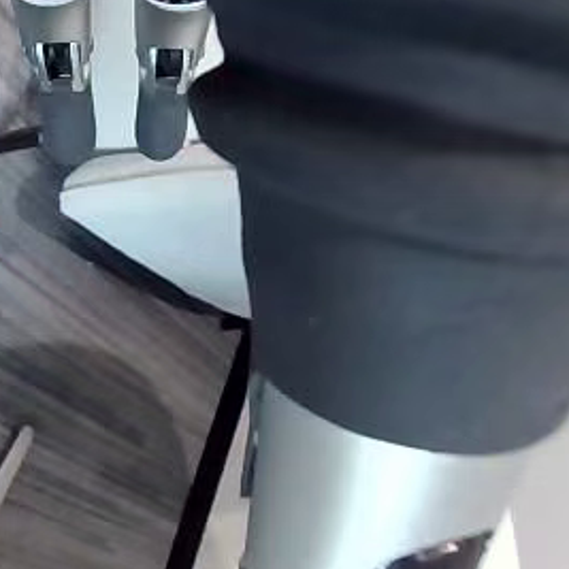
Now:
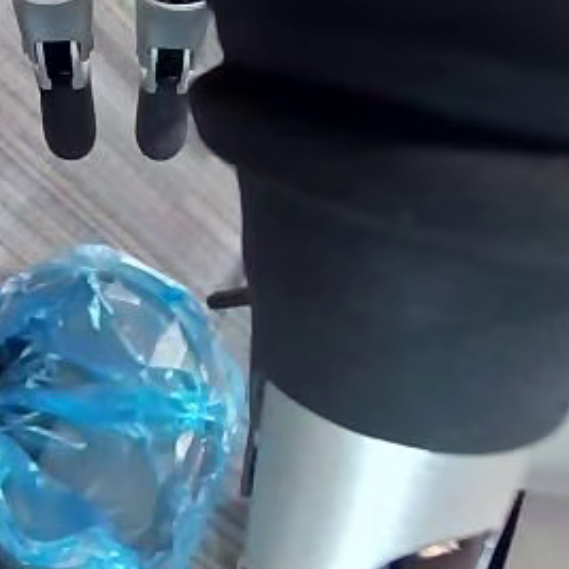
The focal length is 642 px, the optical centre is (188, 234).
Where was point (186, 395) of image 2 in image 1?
out of view
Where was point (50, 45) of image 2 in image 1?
on the gripper
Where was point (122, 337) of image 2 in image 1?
out of view
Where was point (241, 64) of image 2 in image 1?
on the gripper
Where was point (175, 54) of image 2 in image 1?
on the gripper
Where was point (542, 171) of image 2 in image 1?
on the gripper
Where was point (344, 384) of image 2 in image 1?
on the gripper
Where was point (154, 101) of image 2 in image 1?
on the gripper
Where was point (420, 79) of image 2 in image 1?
on the gripper
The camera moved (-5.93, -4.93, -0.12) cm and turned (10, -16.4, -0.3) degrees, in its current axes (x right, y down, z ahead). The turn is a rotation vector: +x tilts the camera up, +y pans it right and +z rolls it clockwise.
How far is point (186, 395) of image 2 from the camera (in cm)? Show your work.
In image 1: out of view, so can't triangulate
Estimated depth ≈ 47.8 cm
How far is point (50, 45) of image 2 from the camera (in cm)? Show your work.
In image 1: it moves with the camera, so can't triangulate
Estimated depth ≈ 15.6 cm
